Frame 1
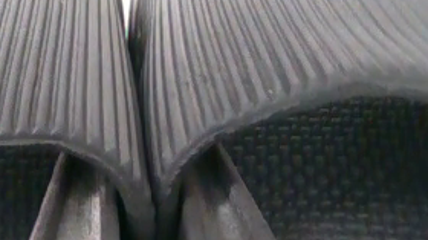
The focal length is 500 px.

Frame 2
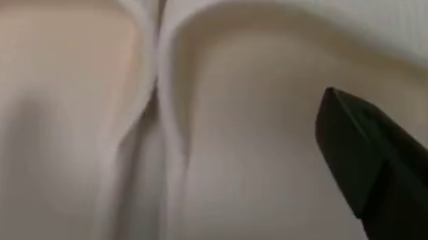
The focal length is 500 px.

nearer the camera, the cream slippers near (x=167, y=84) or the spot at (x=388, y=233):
The spot at (x=388, y=233).
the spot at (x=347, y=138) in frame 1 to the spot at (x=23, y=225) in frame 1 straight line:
0.072 meters.
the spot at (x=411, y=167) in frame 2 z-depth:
0.107 meters.
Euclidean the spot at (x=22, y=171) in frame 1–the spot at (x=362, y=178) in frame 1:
0.072 meters.
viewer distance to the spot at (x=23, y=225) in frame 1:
0.093 meters.
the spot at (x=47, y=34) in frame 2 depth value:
0.170 meters.
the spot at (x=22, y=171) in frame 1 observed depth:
0.098 meters.
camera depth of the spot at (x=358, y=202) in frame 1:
0.112 meters.
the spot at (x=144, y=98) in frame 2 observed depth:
0.161 meters.
